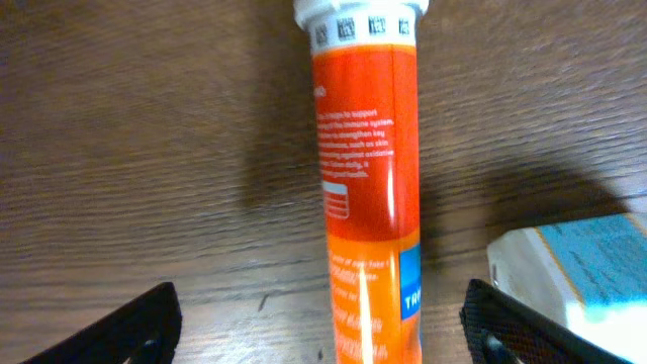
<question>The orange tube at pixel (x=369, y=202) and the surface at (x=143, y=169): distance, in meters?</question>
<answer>approx 0.091 m</answer>
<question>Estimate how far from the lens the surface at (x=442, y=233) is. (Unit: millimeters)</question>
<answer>115 mm, roughly.</answer>
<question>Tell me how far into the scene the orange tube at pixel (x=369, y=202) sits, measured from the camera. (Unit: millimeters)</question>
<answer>It's about 85 mm away.</answer>
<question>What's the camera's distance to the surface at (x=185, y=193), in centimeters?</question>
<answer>Its depth is about 12.5 cm.</answer>
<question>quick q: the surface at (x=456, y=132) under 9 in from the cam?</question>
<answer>Yes.</answer>
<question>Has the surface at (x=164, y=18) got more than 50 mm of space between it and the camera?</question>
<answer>Yes.</answer>
